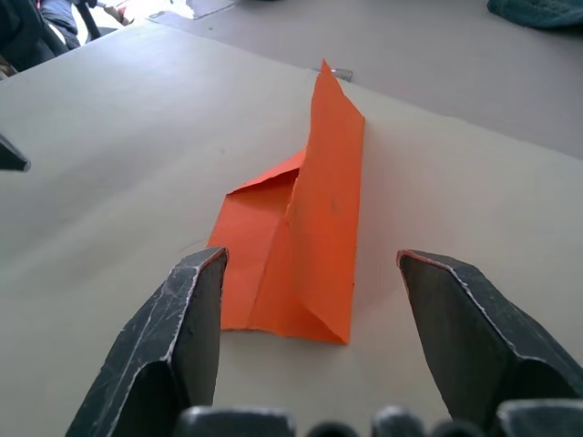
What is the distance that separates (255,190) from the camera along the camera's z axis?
211 mm

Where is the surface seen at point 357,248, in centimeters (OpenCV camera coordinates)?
(3.1, 1.6, 16.9)

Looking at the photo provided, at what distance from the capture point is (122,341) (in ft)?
0.203

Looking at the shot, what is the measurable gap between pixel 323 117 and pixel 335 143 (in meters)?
0.015

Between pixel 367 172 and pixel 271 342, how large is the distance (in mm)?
111

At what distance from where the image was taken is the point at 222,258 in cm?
10.6

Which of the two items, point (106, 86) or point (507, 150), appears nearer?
point (507, 150)

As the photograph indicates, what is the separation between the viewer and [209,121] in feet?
0.913

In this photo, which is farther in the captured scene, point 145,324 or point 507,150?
point 507,150

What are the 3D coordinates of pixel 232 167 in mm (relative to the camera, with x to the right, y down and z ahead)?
(-38, -32, 232)

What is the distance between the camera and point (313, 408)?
12.3 centimetres

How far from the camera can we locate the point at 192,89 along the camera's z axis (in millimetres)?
326

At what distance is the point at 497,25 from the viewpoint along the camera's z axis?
11.84 inches

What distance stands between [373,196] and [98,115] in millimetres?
274

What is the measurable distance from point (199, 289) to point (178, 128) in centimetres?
23.3

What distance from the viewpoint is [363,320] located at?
5.64 inches
